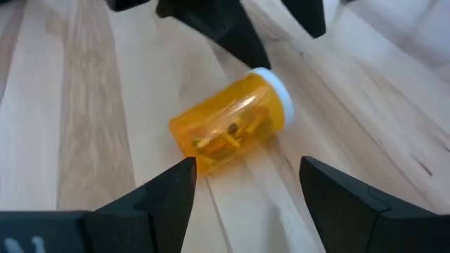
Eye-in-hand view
Gripper aimed at the white cap, within 2 inches?
[1] No
[2] Yes
=> [2] Yes
What's the distance between the gripper's fingertips and the orange bottle?
[1] 1.3 inches
[2] 0.6 inches
=> [1] 1.3 inches
Compute the distance along the gripper's forward axis from the finger tips to the white cap.
[1] 0.4 inches
[2] 1.1 inches
[3] 1.9 inches
[4] 0.6 inches
=> [3] 1.9 inches
